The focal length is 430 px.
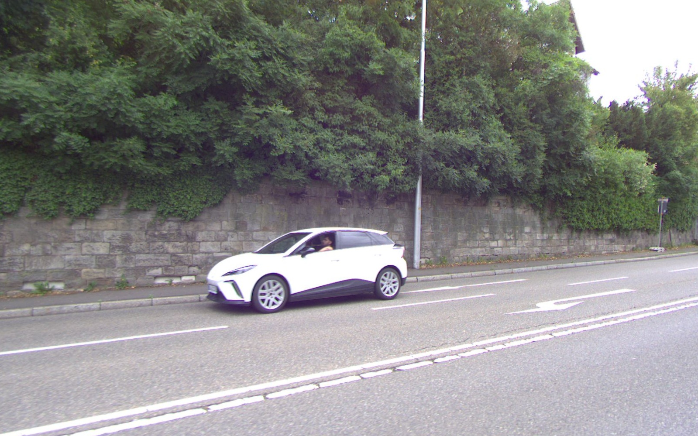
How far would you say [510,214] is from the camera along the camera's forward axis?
17.8 m

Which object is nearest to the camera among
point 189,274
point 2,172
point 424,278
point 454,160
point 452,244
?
point 2,172

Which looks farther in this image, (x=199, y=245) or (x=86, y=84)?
(x=199, y=245)

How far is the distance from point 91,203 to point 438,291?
25.9 ft

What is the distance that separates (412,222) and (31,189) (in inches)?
406

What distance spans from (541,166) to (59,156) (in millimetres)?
16954

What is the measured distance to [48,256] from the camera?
893 cm

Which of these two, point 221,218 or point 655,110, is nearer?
point 221,218

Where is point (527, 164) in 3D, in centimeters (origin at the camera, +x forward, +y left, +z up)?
(1657, -677, 195)

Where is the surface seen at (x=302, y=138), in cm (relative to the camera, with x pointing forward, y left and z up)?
(1084, 119, 194)

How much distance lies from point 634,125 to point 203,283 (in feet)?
85.5

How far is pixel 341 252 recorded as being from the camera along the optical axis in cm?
852

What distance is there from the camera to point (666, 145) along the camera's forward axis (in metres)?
26.8

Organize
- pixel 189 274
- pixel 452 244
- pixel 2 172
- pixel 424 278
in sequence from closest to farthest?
pixel 2 172 < pixel 189 274 < pixel 424 278 < pixel 452 244

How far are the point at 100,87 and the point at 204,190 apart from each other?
3.26 m

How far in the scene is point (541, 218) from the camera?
19.1 meters

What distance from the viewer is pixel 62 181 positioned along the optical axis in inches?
357

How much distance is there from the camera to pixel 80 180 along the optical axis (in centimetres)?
922

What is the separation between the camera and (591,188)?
20830 mm

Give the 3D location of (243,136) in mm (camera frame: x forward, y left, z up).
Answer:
(10251, 2547, 1900)

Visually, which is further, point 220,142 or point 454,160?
point 454,160

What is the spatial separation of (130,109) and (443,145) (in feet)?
30.8

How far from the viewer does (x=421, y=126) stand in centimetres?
1372
